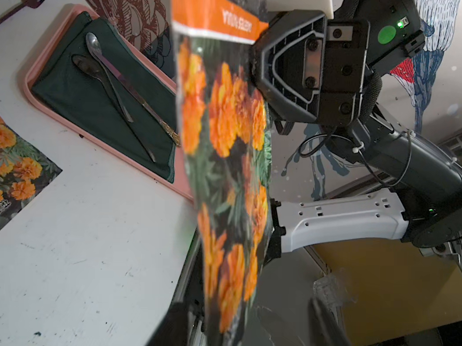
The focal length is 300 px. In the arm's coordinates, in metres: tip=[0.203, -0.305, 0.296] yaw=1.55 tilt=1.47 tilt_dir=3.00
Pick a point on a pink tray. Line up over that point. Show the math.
Pink tray: at (26, 79)
Where the gripper would land: (237, 315)
Gap right in the picture ≈ -0.133 m
Gap up in the picture ≈ 0.313 m
Picture right, in the arm's axes = (cos(yaw), sin(yaw)) = (cos(1.55), sin(1.55)) = (0.021, 1.000)
Picture up, in the arm's axes = (-sin(yaw), cos(yaw)) = (-1.000, 0.021)
Move = gap right × picture right + gap up × picture up = -0.133 × (0.021, 1.000) + 0.313 × (-1.000, 0.021) = (-0.316, -0.126) m
Goal = tip + move = (0.203, -0.305) + (-0.316, -0.126) = (-0.113, -0.431) m
Distance to move = √((-0.316)² + (-0.126)²) = 0.340 m
Lined up already (within 0.02 m)? 0.340 ≥ 0.02, so no
